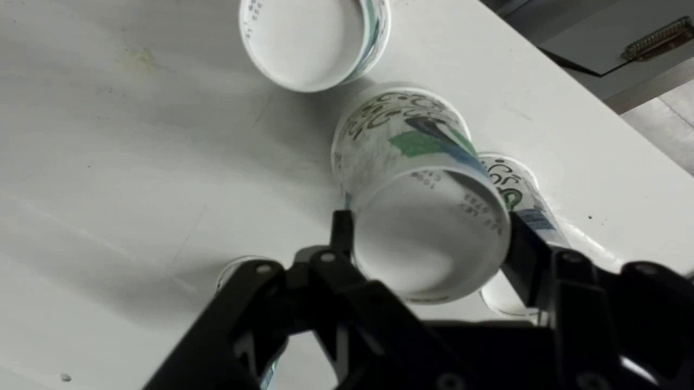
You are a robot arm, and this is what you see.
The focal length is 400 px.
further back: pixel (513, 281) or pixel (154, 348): pixel (154, 348)
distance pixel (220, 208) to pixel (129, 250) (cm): 10.5
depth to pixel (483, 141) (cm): 31.6
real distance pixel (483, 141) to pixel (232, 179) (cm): 21.0
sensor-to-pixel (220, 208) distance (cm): 35.2
